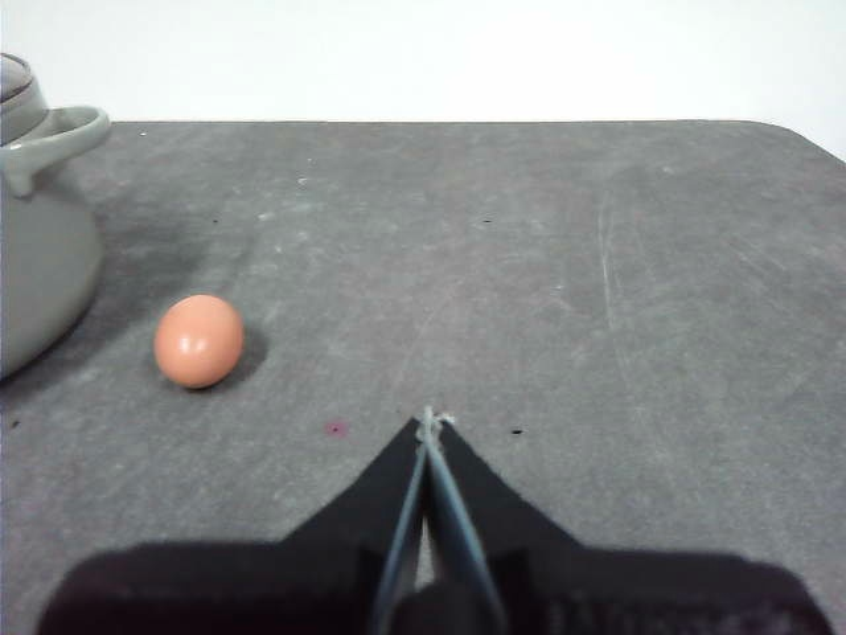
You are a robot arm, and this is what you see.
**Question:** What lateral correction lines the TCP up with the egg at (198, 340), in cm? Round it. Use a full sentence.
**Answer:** The off-center distance of the egg at (198, 340) from the gripper centerline is 12 cm to the left.

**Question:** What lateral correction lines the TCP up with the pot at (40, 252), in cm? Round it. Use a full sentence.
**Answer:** The off-center distance of the pot at (40, 252) from the gripper centerline is 20 cm to the left.

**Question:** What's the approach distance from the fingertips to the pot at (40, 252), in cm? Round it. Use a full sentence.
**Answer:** The gripper's remaining advance to be level with the pot at (40, 252) is 18 cm.

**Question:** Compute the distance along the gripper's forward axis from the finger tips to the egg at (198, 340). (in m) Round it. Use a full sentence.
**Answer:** Projected onto the approach axis, the distance from the fingertips to the egg at (198, 340) comes to 0.16 m.

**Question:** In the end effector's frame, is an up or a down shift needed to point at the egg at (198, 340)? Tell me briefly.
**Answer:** Move down.

